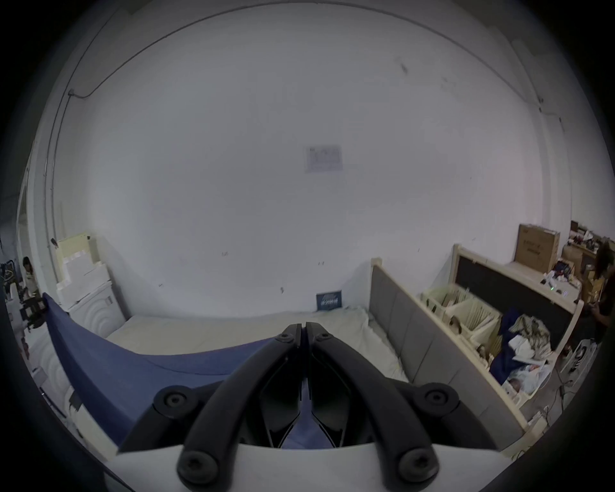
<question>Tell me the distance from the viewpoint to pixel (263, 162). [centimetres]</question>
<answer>About 97.3 cm</answer>
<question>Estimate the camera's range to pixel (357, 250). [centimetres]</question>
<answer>About 115.3 cm</answer>
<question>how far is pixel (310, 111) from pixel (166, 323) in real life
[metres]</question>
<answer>About 1.777 m</answer>
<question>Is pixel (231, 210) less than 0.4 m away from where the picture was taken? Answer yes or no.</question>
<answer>No</answer>
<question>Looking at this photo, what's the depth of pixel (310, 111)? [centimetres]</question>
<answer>About 90.7 cm</answer>
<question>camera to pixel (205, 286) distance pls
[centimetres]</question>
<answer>About 112.9 cm</answer>
